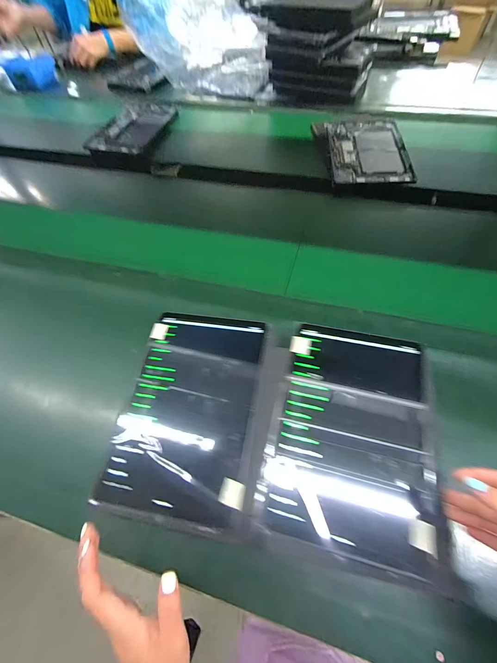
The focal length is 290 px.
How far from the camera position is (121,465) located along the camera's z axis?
0.339 m

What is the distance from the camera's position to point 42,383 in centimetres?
71.8

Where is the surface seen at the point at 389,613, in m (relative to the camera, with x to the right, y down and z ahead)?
(0.134, 0.269, 0.280)

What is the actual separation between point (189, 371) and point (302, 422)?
16.0 centimetres

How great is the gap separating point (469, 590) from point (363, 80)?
1109 mm

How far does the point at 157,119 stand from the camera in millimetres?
801

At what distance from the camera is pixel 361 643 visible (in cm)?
27.5

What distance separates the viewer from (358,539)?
286 millimetres

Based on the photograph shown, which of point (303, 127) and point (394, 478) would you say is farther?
point (303, 127)

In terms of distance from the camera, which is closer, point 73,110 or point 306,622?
point 306,622

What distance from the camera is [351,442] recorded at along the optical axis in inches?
13.02

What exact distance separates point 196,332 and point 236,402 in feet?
0.392

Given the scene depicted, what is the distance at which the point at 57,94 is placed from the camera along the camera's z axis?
3.692 ft

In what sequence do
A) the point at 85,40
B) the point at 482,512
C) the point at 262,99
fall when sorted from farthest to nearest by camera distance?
the point at 85,40, the point at 262,99, the point at 482,512

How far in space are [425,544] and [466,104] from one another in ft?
3.827

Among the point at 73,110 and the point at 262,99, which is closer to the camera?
the point at 262,99

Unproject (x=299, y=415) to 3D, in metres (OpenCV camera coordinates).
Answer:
(0.062, 0.102, 0.356)

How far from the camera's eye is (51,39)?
1297 millimetres

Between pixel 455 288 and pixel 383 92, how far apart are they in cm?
85.3

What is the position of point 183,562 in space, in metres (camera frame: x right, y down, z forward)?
(-0.070, 0.249, 0.316)

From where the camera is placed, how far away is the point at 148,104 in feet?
2.795

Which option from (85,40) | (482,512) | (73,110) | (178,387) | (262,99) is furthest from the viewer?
(73,110)

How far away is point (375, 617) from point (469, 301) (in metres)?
0.626
